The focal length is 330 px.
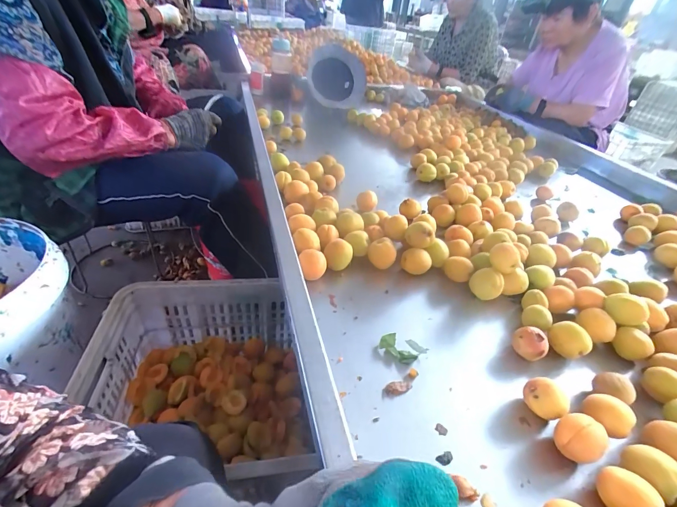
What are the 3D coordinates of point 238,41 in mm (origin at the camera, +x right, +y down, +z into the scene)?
(-640, -1356, 2084)

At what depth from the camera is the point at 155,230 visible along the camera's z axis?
114.6 centimetres

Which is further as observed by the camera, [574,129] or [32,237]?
[574,129]

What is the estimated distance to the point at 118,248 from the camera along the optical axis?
1044mm

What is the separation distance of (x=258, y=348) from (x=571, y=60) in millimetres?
1507

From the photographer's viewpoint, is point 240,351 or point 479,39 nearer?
point 240,351

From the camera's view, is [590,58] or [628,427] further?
[590,58]

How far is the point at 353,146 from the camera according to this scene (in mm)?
1202

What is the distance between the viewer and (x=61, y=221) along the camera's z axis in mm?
654

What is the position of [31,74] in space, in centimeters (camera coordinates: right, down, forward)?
(-45.0, -26.2, 47.7)

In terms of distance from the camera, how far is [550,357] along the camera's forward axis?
0.431 m

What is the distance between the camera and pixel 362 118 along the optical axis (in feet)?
3.685

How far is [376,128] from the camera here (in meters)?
1.110

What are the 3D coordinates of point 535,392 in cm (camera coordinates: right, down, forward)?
(21.0, 14.8, 34.8)

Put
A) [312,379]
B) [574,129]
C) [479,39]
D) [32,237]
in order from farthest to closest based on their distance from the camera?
[479,39]
[574,129]
[32,237]
[312,379]

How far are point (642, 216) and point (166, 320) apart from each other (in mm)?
1048

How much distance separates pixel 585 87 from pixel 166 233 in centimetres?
161.1

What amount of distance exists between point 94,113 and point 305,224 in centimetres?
42.1

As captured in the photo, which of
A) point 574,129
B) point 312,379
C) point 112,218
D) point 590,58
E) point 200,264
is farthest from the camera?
point 574,129

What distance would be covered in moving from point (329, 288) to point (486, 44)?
1.917 meters

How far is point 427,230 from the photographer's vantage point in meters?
0.507

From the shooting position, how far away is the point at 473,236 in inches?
23.40

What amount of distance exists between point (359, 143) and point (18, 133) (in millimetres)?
906
